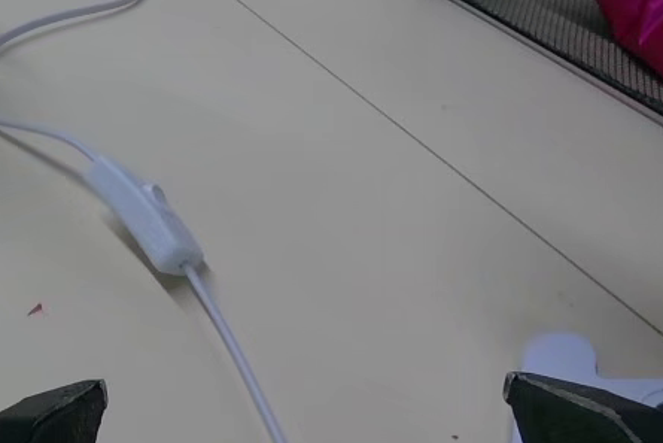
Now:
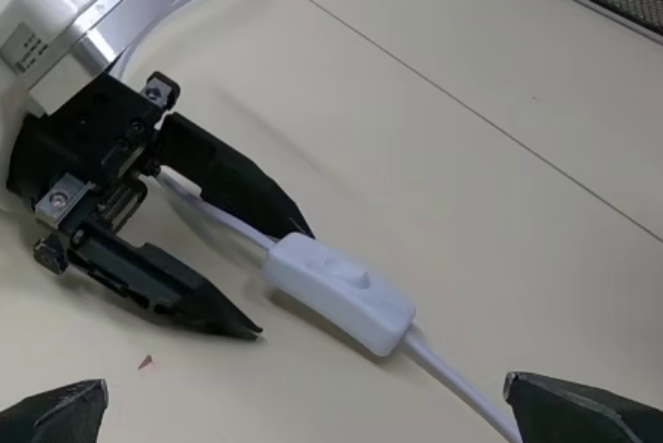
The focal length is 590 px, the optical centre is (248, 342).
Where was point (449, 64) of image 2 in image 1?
[367, 73]
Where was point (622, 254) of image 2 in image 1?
[496, 242]
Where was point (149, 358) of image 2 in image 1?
[39, 305]
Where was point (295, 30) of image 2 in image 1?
[229, 36]
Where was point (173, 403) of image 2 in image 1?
[54, 342]
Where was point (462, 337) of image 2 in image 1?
[333, 302]
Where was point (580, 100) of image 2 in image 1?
[483, 111]
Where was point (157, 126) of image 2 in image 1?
moved
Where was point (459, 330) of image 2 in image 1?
[332, 296]
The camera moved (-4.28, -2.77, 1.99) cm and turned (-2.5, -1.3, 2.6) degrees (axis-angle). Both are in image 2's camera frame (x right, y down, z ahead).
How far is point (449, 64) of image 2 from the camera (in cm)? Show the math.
Match in image 1: (367, 73)
Lens distortion: small
Corrected for the turn = (367, 73) rotated by (2.5, 1.3, -2.6) degrees = (370, 34)
Disparity in x = 370 - 449 = -79 px
Pixels from centre = 370 - 248 = 122 px
Depth = (focal length * move right - pixels from centre * move ahead) / disparity = (590 * (-4.28) - 122 * 1.99) / (-79) = (-2525.2 - 242.78) / (-79) = -2767.98 / (-79) = 35.0 cm
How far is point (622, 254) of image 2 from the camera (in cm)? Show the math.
Match in image 1: (496, 242)
Lens distortion: small
Corrected for the turn = (496, 242) rotated by (2.5, 1.3, -2.6) degrees = (509, 202)
Disparity in x = 509 - 622 = -113 px
Pixels from centre = 509 - 248 = 261 px
Depth = (focal length * move right - pixels from centre * move ahead) / disparity = (590 * (-4.28) - 261 * 1.99) / (-113) = (-2525.2 - 519.39) / (-113) = -3044.59 / (-113) = 26.9 cm
